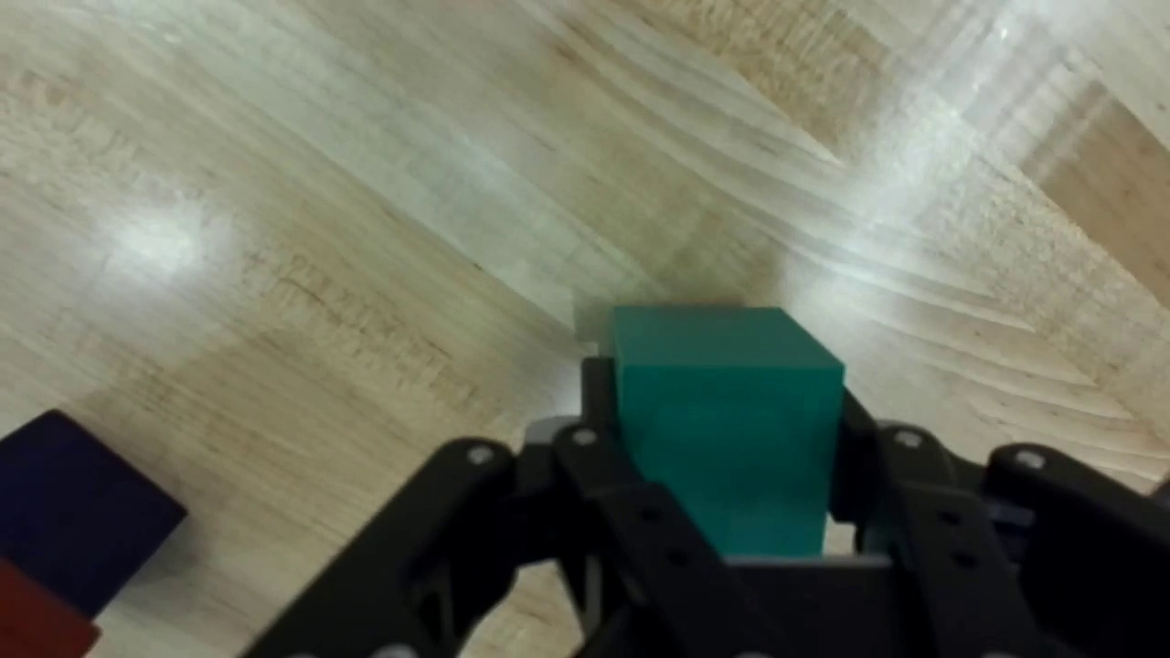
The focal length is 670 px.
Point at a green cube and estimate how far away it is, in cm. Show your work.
Position in the image: (726, 456)
Endpoints: (621, 431), (837, 431)
Span in the image = 837 − 621 = 216 px
Physical span ≈ 4.5 cm
Distance from the camera = focal length × physical span ÷ span in the image = 670 × 4.5 ÷ 216 = 14.0 cm
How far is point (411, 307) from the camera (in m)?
0.184
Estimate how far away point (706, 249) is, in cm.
17.8
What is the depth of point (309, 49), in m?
0.161
